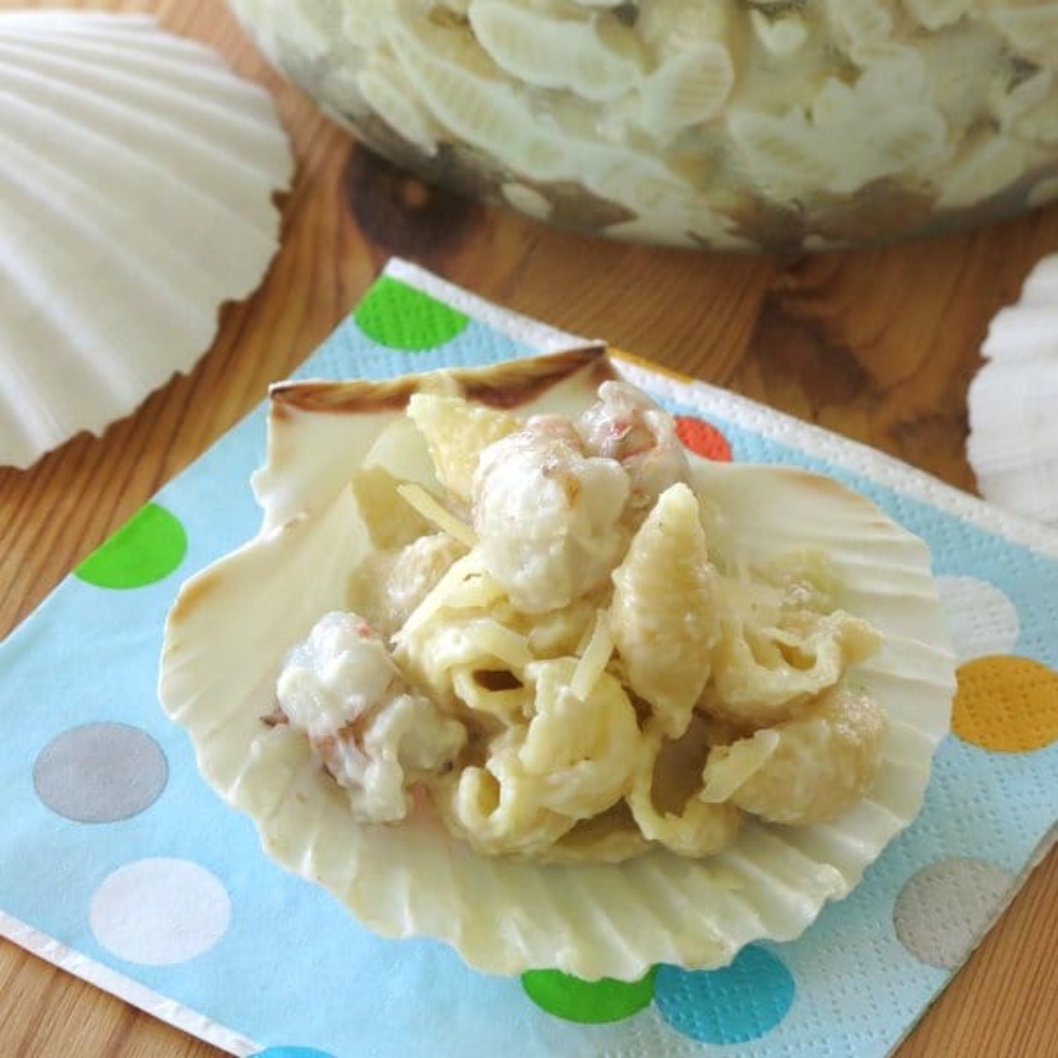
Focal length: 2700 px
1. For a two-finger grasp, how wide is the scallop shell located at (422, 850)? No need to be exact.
Approx. 118 mm.
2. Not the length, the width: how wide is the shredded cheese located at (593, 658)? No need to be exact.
Approx. 4 mm.
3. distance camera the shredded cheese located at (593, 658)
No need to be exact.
Approx. 396 mm.
